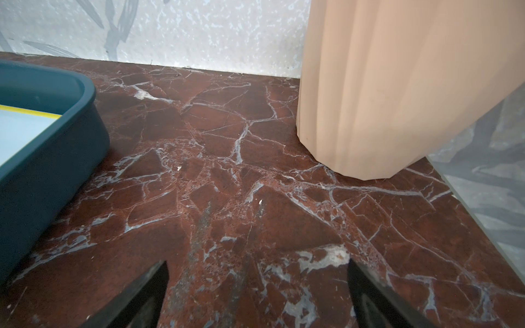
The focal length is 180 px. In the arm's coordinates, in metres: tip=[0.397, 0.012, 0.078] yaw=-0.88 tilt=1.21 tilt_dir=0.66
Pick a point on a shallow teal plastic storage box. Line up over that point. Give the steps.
Shallow teal plastic storage box: pixel (44, 173)
Where the gripper would land: (250, 297)
Offset right in the image ≈ -0.163 m
Offset up in the image ≈ 0.063 m
Image right, in the arm's axes = (cos(yaw), sin(yaw)) = (cos(-0.88), sin(-0.88)) = (0.637, -0.771)
Image up, in the arm's axes = (-sin(yaw), cos(yaw)) = (0.771, 0.637)
Move = offset right × image right + offset up × image up = -0.163 × (0.637, -0.771) + 0.063 × (0.771, 0.637) = (-0.055, 0.166) m
New position = tip + move = (0.397, 0.012) + (-0.055, 0.166) = (0.342, 0.178) m
Distance to move = √((-0.055)² + 0.166²) = 0.175 m
Lined up to begin with (within 0.02 m)? 0.175 ≥ 0.02, so no
